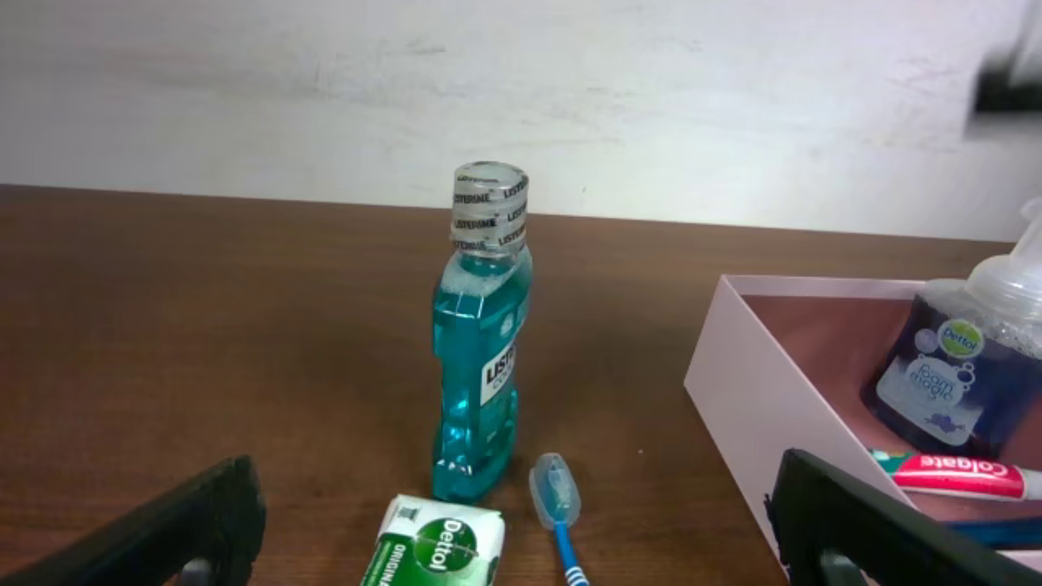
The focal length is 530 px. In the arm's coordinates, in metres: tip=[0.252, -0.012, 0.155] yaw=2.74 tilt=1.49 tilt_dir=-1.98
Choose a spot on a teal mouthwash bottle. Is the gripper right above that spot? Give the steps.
Teal mouthwash bottle: pixel (485, 277)
Spot straight below the gripper: below the picture
Gap right in the picture ≈ -0.011 m
Gap up in the picture ≈ 0.131 m
Picture right, in the arm's axes = (cos(yaw), sin(yaw)) = (cos(2.74), sin(2.74)) = (-0.920, 0.391)
Picture up, in the arm's axes = (-sin(yaw), cos(yaw)) = (-0.391, -0.920)
Move = gap right · picture right + gap up · picture up = -0.011 · (-0.920, 0.391) + 0.131 · (-0.391, -0.920) = (-0.041, -0.125) m
New position = tip + move = (0.252, -0.012) + (-0.041, -0.125) = (0.211, -0.137) m
Length of the move = √((-0.041)² + (-0.125)²) = 0.132 m
Lined up (within 0.02 m)? 0.132 ≥ 0.02, so no
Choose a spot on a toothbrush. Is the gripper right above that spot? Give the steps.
Toothbrush: pixel (551, 485)
Spot straight below the gripper: below the picture
Gap right in the picture ≈ 0.031 m
Gap up in the picture ≈ 0.120 m
Picture right, in the arm's axes = (cos(yaw), sin(yaw)) = (cos(2.74), sin(2.74)) = (-0.920, 0.391)
Picture up, in the arm's axes = (-sin(yaw), cos(yaw)) = (-0.391, -0.920)
Move = gap right · picture right + gap up · picture up = 0.031 · (-0.920, 0.391) + 0.120 · (-0.391, -0.920) = (-0.075, -0.098) m
New position = tip + move = (0.252, -0.012) + (-0.075, -0.098) = (0.177, -0.110) m
Length of the move = √((-0.075)² + (-0.098)²) = 0.123 m
Lined up (within 0.02 m)? 0.123 ≥ 0.02, so no
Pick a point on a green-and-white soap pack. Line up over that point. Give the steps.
Green-and-white soap pack: pixel (440, 539)
Spot straight below the gripper: below the picture
Gap right in the picture ≈ -0.022 m
Gap up in the picture ≈ 0.078 m
Picture right, in the arm's axes = (cos(yaw), sin(yaw)) = (cos(2.74), sin(2.74)) = (-0.920, 0.391)
Picture up, in the arm's axes = (-sin(yaw), cos(yaw)) = (-0.391, -0.920)
Move = gap right · picture right + gap up · picture up = -0.022 · (-0.920, 0.391) + 0.078 · (-0.391, -0.920) = (-0.010, -0.080) m
New position = tip + move = (0.252, -0.012) + (-0.010, -0.080) = (0.242, -0.092) m
Length of the move = √((-0.010)² + (-0.080)²) = 0.081 m
Already lined up (within 0.02 m)? 0.081 ≥ 0.02, so no
